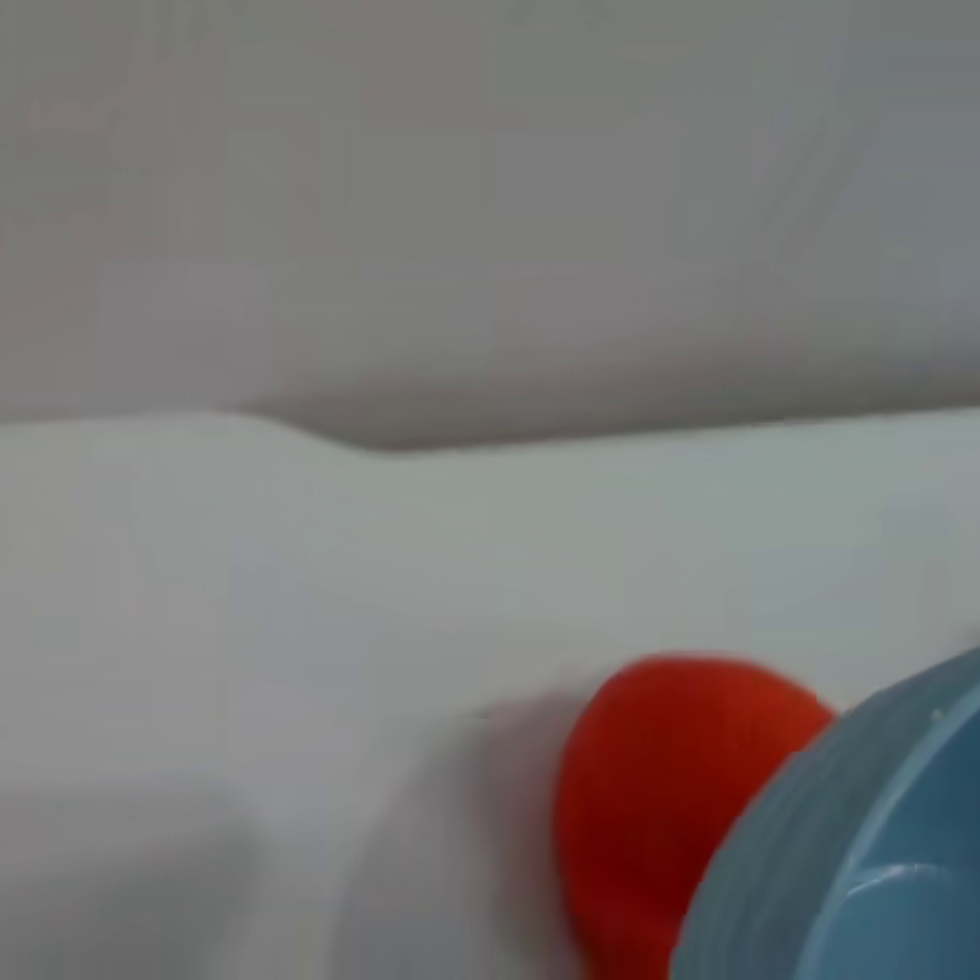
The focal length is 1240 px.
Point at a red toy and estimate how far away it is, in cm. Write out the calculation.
Pixel: (682, 736)
Opposite edges: (574, 924), (741, 662)
Size in the image = √((741 − 574)² + (924 − 662)²) = 311 px
True size ≈ 7.4 cm
Depth = focal length × true size ÷ size in the image = 1240 × 7.4 ÷ 311 = 29.5 cm
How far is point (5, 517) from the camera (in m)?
0.349
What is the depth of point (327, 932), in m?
0.295
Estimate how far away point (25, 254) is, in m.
0.337
